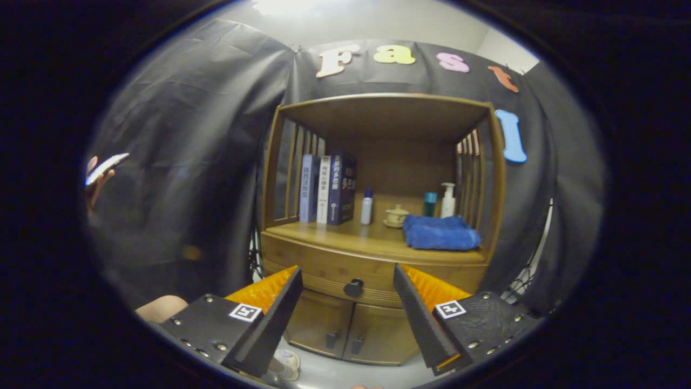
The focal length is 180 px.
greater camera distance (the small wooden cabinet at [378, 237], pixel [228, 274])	Pixel [228, 274]
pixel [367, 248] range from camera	0.367 metres
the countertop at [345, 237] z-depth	0.440 metres
